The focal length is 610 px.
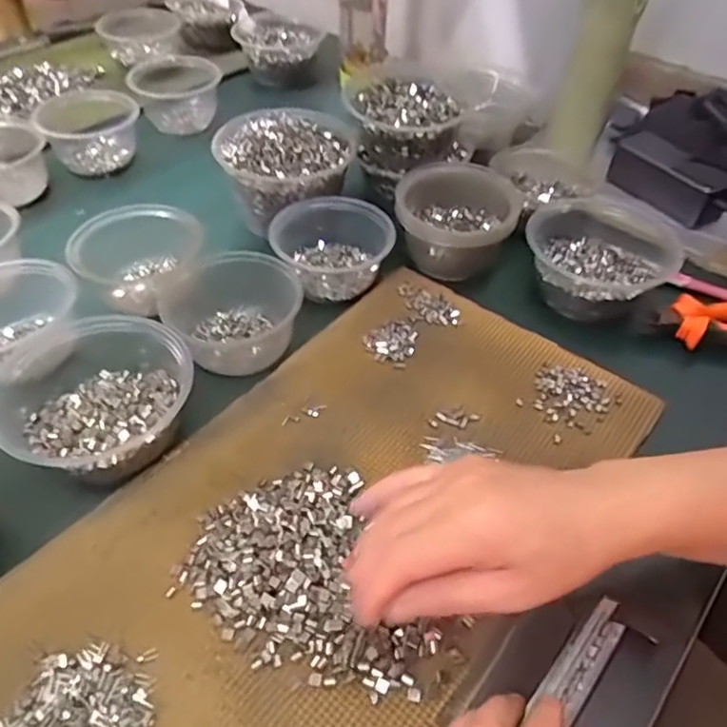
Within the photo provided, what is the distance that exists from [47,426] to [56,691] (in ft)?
0.596

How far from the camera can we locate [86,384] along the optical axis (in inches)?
18.90

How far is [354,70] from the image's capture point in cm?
84.8

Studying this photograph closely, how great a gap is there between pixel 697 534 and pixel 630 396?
19.1cm

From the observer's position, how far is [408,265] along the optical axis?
0.600 metres

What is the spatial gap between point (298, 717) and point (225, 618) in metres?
0.072

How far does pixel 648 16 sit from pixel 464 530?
0.602m

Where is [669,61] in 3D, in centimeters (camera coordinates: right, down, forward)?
(35.6, -35.1, 70.4)

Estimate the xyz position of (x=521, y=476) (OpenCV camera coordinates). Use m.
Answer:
(0.079, 0.056, 0.301)

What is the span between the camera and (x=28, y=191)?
2.217 feet

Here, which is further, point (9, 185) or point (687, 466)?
point (9, 185)

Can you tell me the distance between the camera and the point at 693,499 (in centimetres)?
30.4

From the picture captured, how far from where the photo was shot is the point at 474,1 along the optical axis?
0.898 m

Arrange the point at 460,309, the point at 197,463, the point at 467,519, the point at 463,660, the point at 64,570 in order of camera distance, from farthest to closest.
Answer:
the point at 460,309, the point at 197,463, the point at 64,570, the point at 463,660, the point at 467,519

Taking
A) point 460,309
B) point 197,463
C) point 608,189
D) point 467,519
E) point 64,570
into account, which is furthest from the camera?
point 608,189

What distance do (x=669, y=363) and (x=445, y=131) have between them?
12.10 inches

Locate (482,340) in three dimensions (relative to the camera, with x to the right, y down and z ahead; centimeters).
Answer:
(10.5, -2.0, 53.1)

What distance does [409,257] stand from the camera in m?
0.596

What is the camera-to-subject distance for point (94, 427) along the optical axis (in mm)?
434

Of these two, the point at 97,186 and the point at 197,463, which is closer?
the point at 197,463

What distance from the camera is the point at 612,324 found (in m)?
0.559

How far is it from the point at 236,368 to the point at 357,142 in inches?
11.28

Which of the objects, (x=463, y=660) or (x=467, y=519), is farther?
(x=463, y=660)
